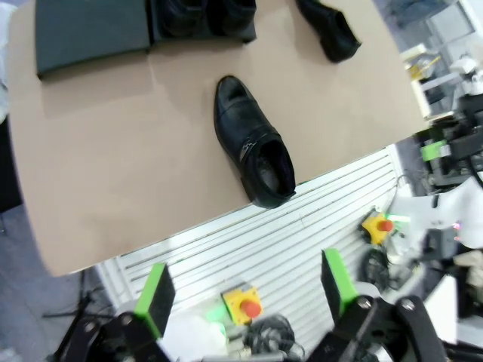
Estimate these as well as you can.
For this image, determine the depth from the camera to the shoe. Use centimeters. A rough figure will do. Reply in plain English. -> 46cm or so.
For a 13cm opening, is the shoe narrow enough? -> yes
